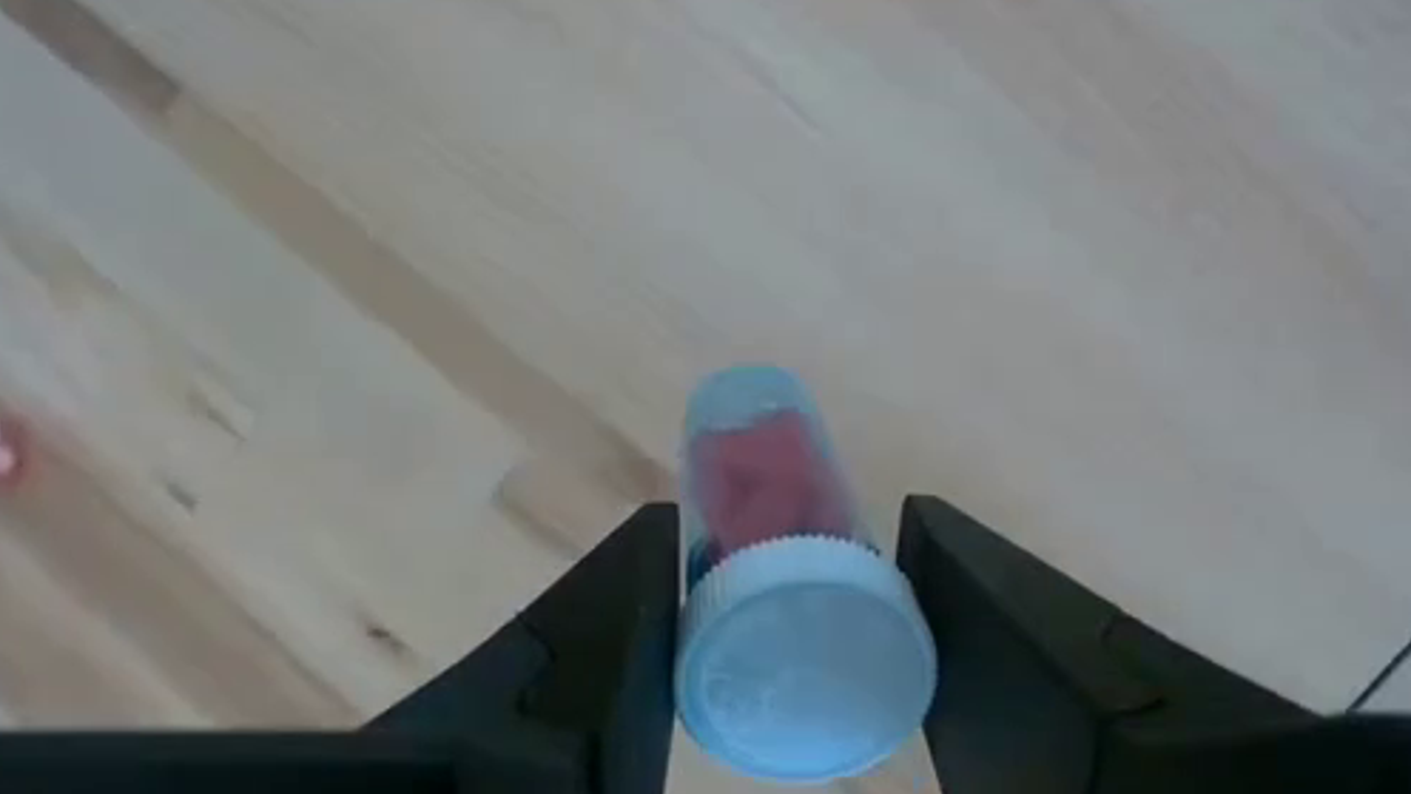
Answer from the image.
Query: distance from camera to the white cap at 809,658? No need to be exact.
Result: Approximately 8 centimeters
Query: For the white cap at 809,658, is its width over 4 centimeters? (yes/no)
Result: No
